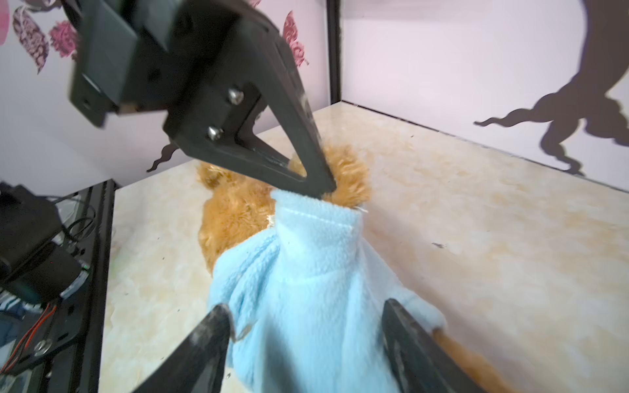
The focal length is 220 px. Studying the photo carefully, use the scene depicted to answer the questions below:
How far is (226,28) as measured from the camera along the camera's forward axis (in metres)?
0.09

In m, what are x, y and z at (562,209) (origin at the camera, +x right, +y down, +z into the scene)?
(0.382, 0.032, 0.328)

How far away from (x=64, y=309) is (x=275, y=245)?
0.36 metres

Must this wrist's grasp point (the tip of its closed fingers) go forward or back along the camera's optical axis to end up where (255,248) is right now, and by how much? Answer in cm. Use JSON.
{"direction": "forward", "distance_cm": 2.5}

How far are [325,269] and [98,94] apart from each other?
0.11m

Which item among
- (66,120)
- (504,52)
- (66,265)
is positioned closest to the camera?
(66,265)

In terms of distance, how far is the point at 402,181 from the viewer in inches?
16.49

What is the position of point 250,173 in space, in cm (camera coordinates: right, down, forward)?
(-2.8, -0.6, 11.5)

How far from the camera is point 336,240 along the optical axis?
104mm

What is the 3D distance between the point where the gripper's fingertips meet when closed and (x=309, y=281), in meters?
0.01

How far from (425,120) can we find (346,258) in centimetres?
61.7

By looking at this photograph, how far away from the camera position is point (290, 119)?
0.323 ft

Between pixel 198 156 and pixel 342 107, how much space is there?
68.6 cm

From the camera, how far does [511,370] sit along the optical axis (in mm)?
201

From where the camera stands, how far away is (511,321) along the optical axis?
229mm

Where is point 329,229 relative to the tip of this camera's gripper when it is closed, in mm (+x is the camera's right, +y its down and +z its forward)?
(12, -31, 10)

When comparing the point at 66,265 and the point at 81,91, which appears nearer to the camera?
the point at 81,91

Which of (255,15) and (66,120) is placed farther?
(66,120)

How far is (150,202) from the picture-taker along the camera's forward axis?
46.3 cm

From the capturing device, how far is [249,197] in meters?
0.16

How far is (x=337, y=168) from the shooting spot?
11.0cm

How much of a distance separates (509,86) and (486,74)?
0.05 metres

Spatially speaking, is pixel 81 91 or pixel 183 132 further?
pixel 183 132

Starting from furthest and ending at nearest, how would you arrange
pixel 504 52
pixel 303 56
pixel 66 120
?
pixel 303 56 > pixel 66 120 > pixel 504 52

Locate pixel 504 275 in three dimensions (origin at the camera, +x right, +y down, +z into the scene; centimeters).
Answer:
(24.0, 10.1, 26.5)

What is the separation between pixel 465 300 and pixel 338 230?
24.2 cm

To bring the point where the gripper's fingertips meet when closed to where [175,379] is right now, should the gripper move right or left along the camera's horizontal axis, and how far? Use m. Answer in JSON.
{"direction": "left", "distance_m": 0.033}
